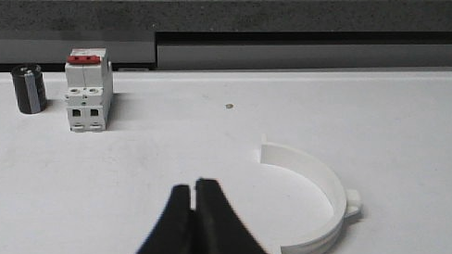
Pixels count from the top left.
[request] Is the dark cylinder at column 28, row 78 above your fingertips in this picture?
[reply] Yes
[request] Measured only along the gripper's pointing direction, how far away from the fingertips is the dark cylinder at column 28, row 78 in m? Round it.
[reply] 0.35 m
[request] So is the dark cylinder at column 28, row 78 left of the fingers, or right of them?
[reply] Left
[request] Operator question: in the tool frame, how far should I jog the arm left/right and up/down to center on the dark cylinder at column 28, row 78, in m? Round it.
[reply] Left 0.17 m / down 0.08 m
